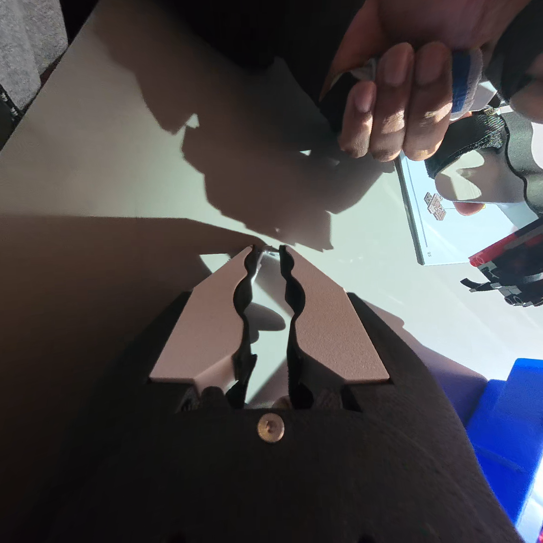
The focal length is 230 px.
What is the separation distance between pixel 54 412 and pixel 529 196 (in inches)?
11.49

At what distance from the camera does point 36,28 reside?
0.473 feet

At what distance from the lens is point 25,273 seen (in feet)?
0.423

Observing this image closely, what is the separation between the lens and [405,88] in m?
0.121

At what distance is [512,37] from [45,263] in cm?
25.6

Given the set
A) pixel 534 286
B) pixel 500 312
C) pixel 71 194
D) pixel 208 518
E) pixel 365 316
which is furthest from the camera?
pixel 500 312

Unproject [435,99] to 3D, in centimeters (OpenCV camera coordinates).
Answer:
(8.7, -9.1, 12.0)

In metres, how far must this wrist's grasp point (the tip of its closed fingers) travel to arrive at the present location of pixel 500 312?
0.190

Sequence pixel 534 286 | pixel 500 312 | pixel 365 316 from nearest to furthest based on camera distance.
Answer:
pixel 365 316 < pixel 534 286 < pixel 500 312

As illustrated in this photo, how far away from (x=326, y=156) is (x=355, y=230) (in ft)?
0.210

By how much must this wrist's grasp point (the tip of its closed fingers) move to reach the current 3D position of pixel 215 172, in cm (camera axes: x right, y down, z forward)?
(-3.8, -5.5, 0.9)

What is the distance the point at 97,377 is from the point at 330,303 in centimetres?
13.2

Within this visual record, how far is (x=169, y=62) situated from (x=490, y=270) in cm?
25.3

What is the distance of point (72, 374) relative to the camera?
12.3cm

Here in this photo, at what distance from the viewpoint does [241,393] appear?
136 mm

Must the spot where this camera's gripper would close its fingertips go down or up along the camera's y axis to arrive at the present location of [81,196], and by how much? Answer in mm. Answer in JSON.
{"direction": "up", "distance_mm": 32}

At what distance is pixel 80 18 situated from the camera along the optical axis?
0.572 feet

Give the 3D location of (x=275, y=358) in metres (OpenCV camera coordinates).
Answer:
(0.003, 0.055, 0.144)

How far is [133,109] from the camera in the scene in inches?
6.31

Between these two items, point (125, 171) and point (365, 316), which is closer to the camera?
point (365, 316)

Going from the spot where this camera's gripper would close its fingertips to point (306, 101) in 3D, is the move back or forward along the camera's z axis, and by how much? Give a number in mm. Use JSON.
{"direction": "forward", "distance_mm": 37}

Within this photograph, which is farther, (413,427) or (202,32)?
(202,32)

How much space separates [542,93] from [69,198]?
246mm

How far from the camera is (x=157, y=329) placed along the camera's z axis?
0.078 metres

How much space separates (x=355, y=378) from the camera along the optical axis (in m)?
0.065

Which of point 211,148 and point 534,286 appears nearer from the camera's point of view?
point 534,286

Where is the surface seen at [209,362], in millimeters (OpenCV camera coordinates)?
(-18, 27, 68)
